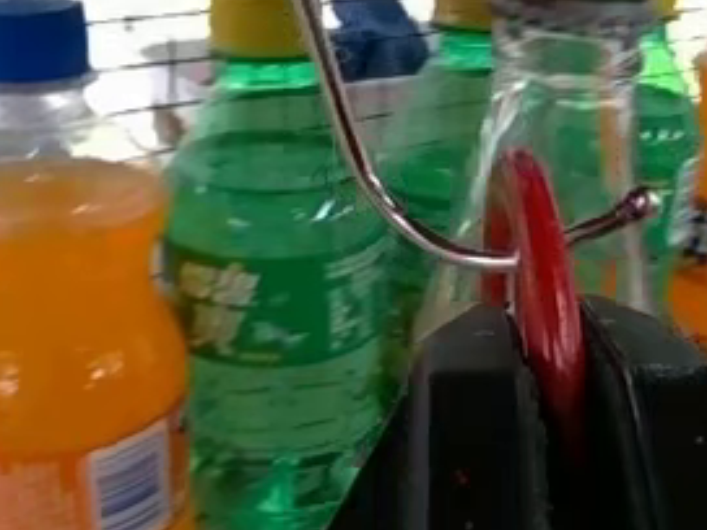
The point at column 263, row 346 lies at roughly 25.7 centimeters from the camera.
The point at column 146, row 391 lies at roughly 24.0 centimeters from the camera.
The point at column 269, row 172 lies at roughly 25.5 centimeters from the camera.
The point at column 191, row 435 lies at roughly 27.6 centimeters from the camera.
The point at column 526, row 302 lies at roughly 8.4 centimeters from the camera.
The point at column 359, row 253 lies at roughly 26.0 centimeters from the camera.
